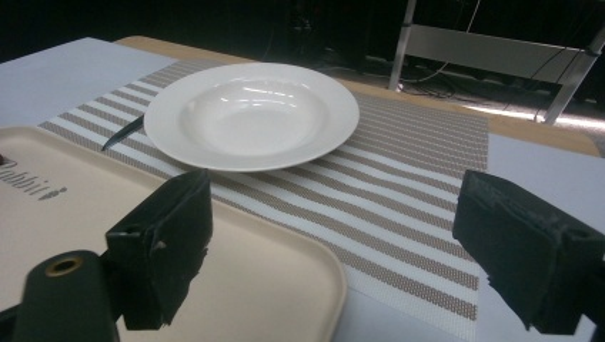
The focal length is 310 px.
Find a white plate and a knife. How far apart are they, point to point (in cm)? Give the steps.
White plate: pixel (254, 117), depth ≈ 35.2 cm
Knife: pixel (134, 124), depth ≈ 34.4 cm
Gap across the image ≈ 13.3 cm
Depth gap = 35.2 − 34.4 = 0.8 cm
Distance = √(gap across the image² + depth gap²) = √(13.3² + 0.8²) = 13.3 cm
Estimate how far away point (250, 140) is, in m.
0.319
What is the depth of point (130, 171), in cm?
27.1
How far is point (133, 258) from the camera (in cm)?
6.1
